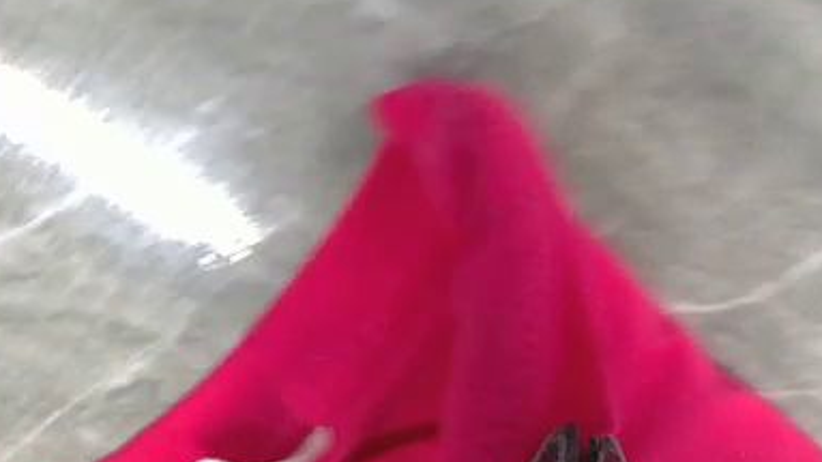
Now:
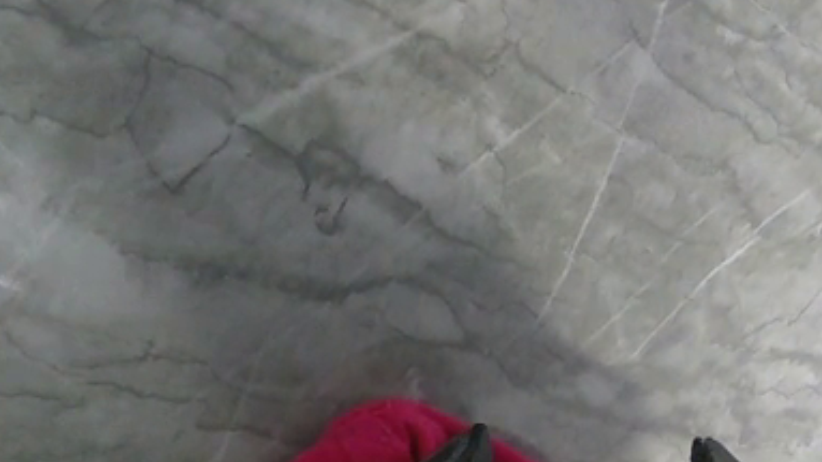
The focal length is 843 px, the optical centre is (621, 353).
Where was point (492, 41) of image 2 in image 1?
out of view
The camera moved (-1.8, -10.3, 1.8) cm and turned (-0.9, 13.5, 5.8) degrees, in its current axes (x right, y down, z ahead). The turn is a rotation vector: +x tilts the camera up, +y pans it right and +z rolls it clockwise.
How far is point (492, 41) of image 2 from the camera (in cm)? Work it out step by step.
In image 1: out of view, so can't triangulate
Depth ≈ 12.7 cm
